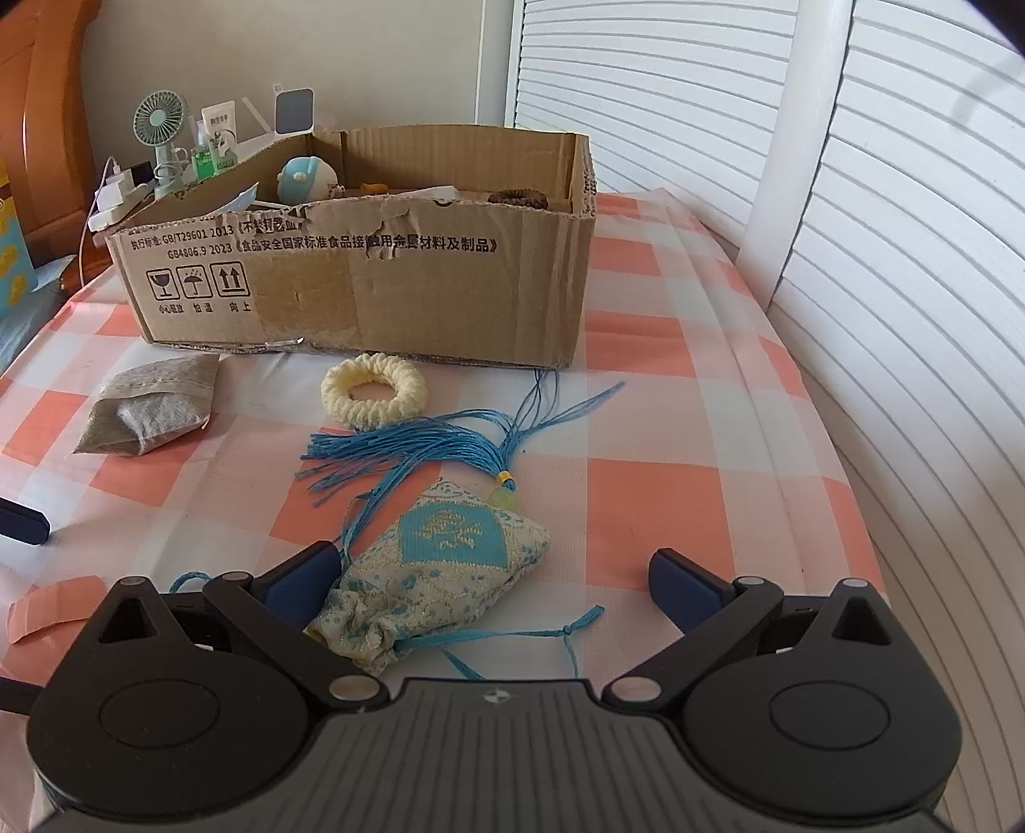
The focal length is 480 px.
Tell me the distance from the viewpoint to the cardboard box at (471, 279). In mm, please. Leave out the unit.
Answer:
186
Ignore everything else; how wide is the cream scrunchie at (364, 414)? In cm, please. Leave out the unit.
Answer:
4.3
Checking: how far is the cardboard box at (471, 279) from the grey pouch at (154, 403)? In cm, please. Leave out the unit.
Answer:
15.2
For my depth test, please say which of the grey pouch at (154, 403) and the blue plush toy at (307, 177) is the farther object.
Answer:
blue plush toy
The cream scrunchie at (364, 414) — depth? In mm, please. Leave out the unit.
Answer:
187
